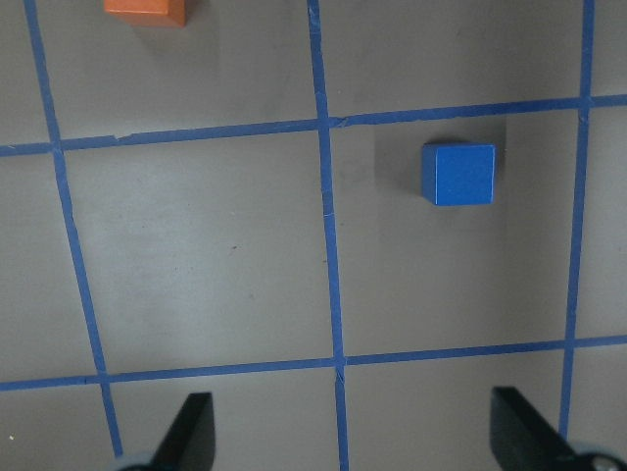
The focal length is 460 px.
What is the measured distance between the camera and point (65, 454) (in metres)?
0.495

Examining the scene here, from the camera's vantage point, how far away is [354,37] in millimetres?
397

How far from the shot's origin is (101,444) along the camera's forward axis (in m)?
0.492

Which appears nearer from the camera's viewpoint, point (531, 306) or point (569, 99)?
point (569, 99)

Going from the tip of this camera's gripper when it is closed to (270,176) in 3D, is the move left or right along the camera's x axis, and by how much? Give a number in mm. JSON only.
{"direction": "left", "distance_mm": 53}

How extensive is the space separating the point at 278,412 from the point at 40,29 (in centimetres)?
42.8

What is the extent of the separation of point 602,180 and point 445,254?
161mm

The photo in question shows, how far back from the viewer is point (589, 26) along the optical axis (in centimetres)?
39.6

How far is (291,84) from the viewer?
0.406 m

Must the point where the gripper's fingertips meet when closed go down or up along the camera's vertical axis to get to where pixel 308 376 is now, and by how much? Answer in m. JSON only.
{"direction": "down", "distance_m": 0.089}

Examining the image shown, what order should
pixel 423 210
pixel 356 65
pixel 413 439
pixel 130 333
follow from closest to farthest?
pixel 356 65
pixel 423 210
pixel 130 333
pixel 413 439

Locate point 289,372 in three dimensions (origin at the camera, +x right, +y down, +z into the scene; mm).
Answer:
(-27, 142, 473)

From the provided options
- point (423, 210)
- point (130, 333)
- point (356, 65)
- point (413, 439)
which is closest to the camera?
point (356, 65)

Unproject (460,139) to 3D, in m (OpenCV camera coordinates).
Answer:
(0.133, -0.088, 0.418)

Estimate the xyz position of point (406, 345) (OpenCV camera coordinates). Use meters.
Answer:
(0.093, 0.113, 0.467)

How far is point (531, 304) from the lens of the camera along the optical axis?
45.7cm

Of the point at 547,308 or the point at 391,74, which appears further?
the point at 547,308

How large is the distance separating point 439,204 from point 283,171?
0.472 feet

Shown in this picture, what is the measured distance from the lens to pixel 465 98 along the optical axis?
1.343ft

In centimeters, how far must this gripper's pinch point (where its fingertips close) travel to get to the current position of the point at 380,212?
28.9

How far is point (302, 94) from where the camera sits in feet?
1.338

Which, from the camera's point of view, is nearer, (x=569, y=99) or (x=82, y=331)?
(x=569, y=99)

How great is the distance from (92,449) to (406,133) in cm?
46.7

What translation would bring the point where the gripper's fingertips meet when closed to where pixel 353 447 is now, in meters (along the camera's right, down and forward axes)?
(0.029, 0.173, 0.335)

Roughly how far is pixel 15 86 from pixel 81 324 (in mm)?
231

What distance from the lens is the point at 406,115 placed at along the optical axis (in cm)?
41.2

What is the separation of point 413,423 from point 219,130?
0.361 metres
